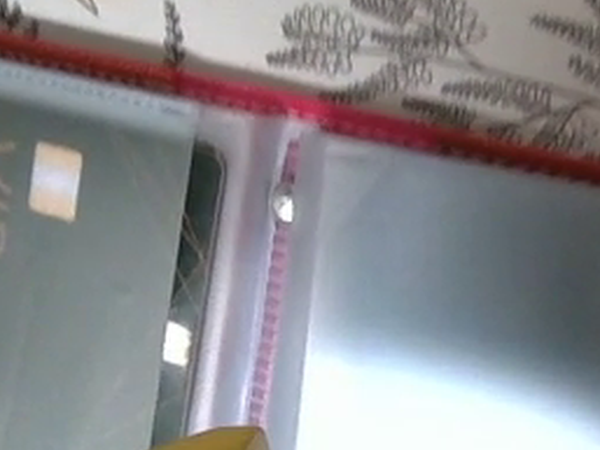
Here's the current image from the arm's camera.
Given 300 mm, is the open card holder seen at (512, 306) nearer the camera than that?
Answer: Yep
what depth is the spot at pixel (465, 50) at
In mm, please. Just the number.
Answer: 126
What depth would a depth sensor at the camera report for the spot at pixel (374, 45), in mm? Just the number.
Answer: 132
is the camera less than 70 mm away from the spot at pixel (75, 404)
Answer: Nope
If I'm looking through this camera, how far away is the spot at pixel (3, 259), in mm? Just the number.
Answer: 156
